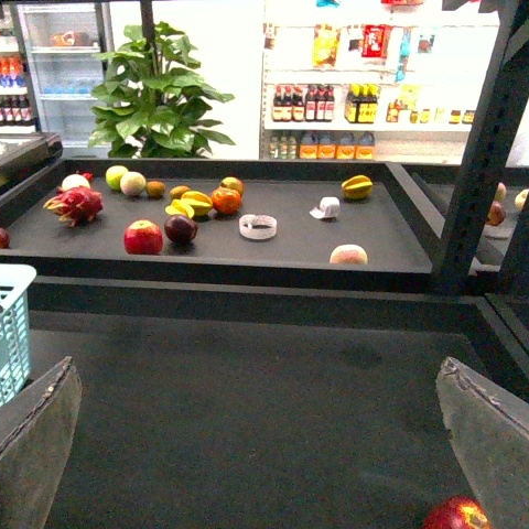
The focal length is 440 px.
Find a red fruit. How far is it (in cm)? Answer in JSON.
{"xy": [76, 204], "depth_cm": 115.2}
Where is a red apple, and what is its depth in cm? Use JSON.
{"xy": [142, 234], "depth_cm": 100.6}
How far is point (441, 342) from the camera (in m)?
0.767
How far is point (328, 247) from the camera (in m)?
1.056
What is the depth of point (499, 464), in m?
0.079
